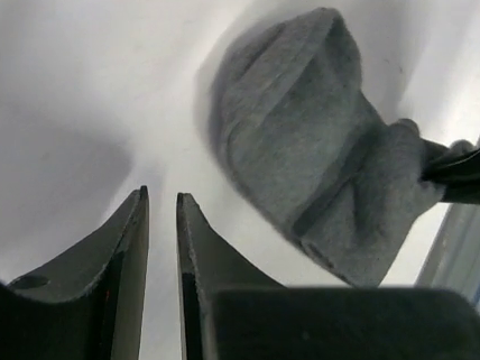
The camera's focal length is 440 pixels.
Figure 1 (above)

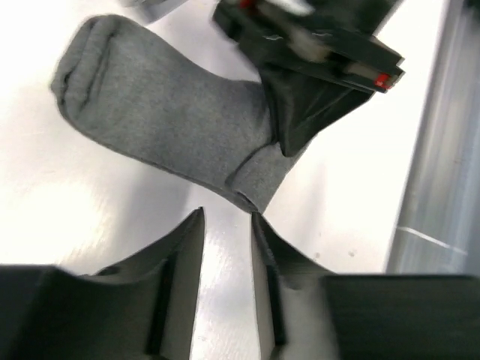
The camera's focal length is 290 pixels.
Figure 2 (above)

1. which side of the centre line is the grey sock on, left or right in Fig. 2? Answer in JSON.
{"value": "left"}
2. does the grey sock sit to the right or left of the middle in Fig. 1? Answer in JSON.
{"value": "right"}
